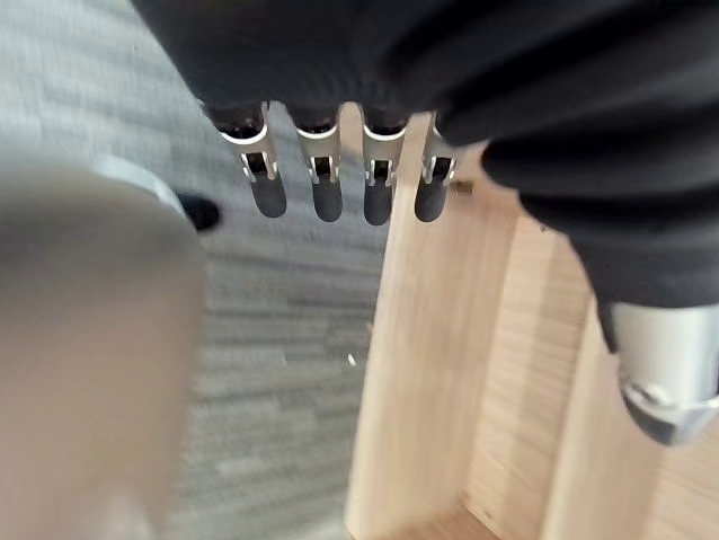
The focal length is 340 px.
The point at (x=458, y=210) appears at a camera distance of 75.8 centimetres.
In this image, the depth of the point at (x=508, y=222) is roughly 80.8 centimetres.
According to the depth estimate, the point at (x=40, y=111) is 48.1 centimetres from the camera.
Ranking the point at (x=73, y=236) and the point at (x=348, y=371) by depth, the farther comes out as the point at (x=348, y=371).
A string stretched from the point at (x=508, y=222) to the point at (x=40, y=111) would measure 86.0 centimetres.
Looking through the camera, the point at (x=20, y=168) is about 15.1 centimetres away.
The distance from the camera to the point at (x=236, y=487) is 65.7 centimetres.
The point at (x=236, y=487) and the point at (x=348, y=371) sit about 30.6 centimetres from each other.
